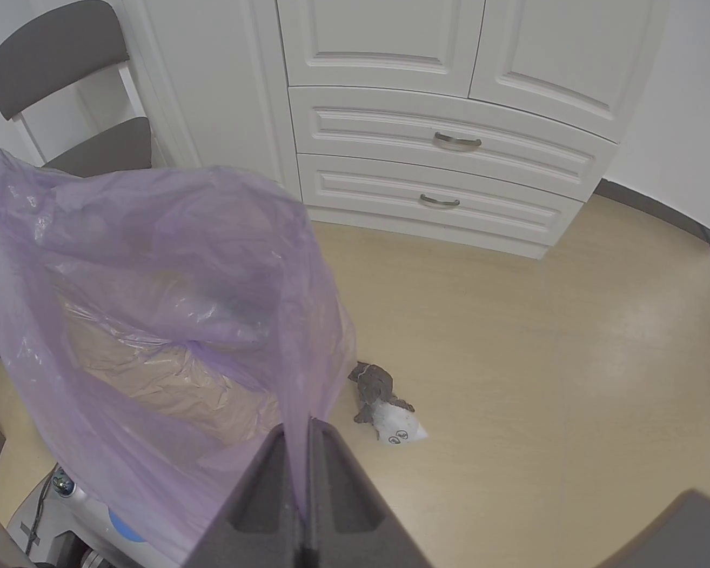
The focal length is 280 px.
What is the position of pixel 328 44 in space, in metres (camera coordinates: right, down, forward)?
(-0.032, -0.492, 0.466)

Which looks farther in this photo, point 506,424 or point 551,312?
point 551,312

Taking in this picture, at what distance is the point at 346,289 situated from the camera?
77.2 cm

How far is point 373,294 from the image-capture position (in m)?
0.771

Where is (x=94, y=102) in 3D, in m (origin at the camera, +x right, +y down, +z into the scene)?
(-0.809, -0.600, 0.549)

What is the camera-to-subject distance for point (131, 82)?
476 millimetres

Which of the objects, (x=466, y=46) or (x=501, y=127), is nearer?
(x=466, y=46)

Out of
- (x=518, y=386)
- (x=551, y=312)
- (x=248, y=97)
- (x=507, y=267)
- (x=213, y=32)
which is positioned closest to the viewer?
(x=213, y=32)

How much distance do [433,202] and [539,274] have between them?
1.420 ft

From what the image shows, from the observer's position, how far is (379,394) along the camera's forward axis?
0.529 metres

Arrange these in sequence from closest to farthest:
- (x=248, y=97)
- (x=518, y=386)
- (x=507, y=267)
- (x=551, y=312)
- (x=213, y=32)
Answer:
(x=213, y=32), (x=248, y=97), (x=518, y=386), (x=551, y=312), (x=507, y=267)

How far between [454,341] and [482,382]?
0.123 m

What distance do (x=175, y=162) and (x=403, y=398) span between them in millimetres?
981

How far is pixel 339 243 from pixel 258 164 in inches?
13.56

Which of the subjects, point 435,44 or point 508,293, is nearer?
point 435,44

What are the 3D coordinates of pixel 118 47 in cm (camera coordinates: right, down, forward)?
(-54.5, -59.4, 39.1)

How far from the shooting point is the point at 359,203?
82.1 centimetres

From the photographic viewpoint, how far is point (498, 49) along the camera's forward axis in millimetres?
429

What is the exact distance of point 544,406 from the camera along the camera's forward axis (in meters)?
0.618

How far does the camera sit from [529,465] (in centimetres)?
53.8

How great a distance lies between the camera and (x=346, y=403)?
0.604 meters

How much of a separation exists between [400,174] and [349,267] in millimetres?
296

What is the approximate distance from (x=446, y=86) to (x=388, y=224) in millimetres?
438
